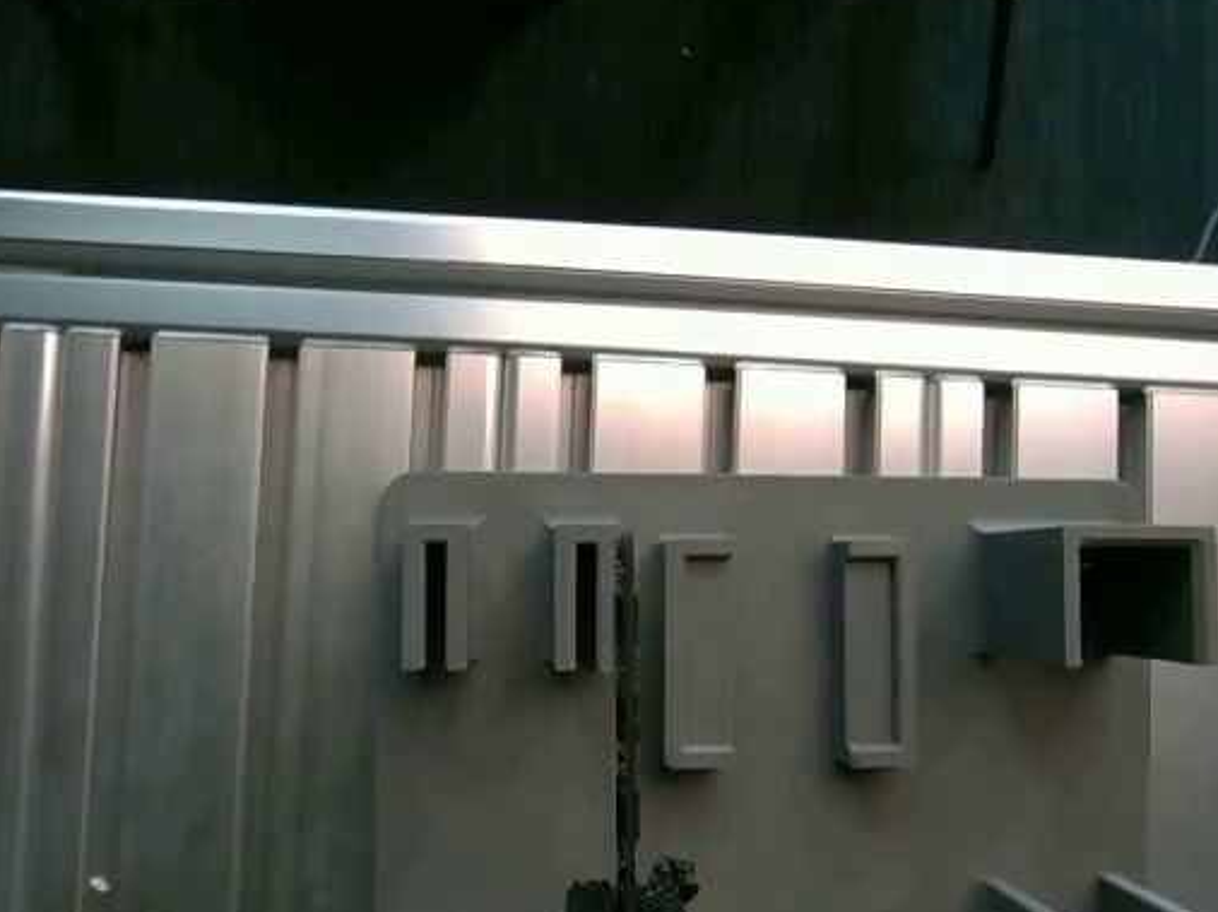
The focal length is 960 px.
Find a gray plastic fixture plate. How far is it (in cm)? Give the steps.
Position in the image: (838, 867)
Opposite edges: (378, 738), (1146, 747)
Span in the image = √((1146 − 378)² + (747 − 738)²) = 768 px
True span ≈ 20.7 cm
Distance = focal length × true span ÷ span in the image = 960 × 20.7 ÷ 768 = 25.9 cm
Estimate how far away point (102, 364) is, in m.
0.25
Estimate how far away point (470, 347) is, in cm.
25.8
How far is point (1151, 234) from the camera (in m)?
1.13
